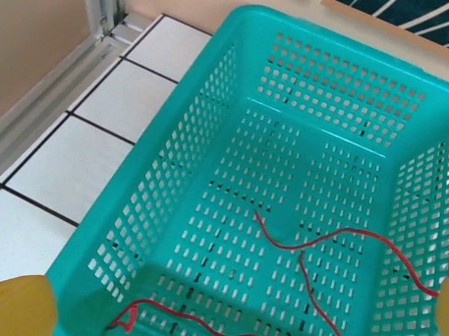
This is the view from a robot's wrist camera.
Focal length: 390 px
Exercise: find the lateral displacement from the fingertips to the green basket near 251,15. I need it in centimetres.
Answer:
right by 0.9 centimetres
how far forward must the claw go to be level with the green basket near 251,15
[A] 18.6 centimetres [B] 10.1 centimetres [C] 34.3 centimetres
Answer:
C
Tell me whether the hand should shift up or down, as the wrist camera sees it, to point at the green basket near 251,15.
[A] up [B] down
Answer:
A
